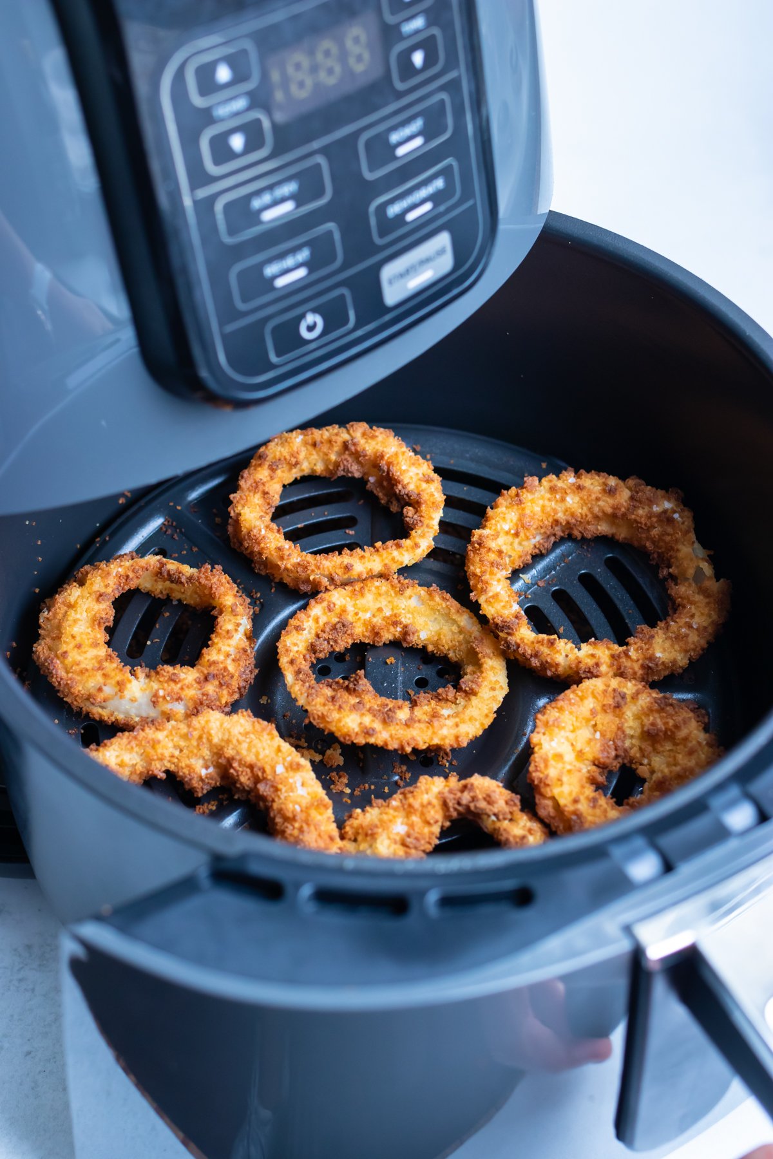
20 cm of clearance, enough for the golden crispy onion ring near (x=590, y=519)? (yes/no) yes
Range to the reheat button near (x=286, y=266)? That's 34.5 cm.
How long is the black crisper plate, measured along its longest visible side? Estimated 22.9 cm.
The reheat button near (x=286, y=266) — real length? I make the reheat button near (x=286, y=266) about 2.5 cm.
